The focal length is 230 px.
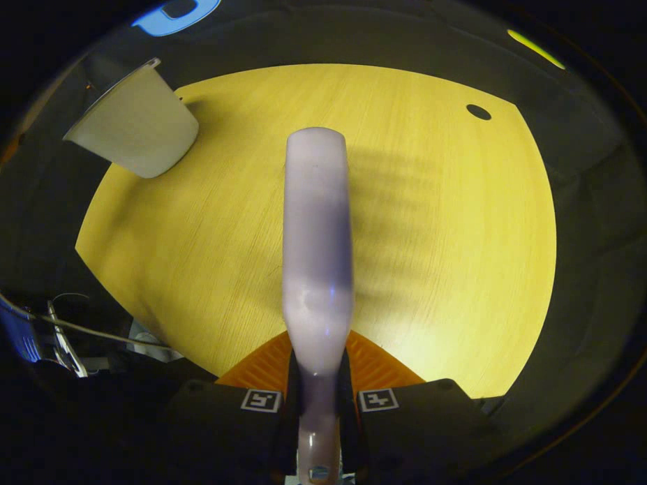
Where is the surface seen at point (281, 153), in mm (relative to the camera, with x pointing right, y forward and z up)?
(-48, 240, 120)

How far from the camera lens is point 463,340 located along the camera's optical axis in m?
0.17

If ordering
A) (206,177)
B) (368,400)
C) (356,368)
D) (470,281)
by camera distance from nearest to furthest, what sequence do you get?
(368,400) → (356,368) → (470,281) → (206,177)

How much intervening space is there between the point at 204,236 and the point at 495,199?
33.1 centimetres

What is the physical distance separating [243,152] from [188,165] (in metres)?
0.10

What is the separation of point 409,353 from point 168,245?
307mm

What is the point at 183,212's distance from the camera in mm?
242

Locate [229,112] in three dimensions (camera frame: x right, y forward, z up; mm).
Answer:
(-149, 279, 242)

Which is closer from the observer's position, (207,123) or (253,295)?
(253,295)

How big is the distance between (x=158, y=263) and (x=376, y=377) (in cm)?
28.7

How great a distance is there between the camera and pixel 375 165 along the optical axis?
21.5 centimetres

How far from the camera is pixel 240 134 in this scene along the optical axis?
0.855ft

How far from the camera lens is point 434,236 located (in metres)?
0.19

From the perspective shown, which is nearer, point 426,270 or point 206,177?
point 426,270

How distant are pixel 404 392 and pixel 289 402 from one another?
4.6 centimetres

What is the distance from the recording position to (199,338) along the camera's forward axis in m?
0.20

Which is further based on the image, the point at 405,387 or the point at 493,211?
the point at 493,211

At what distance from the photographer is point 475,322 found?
0.552 feet

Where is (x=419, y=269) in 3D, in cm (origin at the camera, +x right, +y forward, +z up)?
(8.7, 18.6, -2.7)

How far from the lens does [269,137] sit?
0.25 m

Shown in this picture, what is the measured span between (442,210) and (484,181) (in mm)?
77

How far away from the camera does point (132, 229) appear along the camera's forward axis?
0.26 m

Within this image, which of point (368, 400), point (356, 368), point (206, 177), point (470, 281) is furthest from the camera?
point (206, 177)
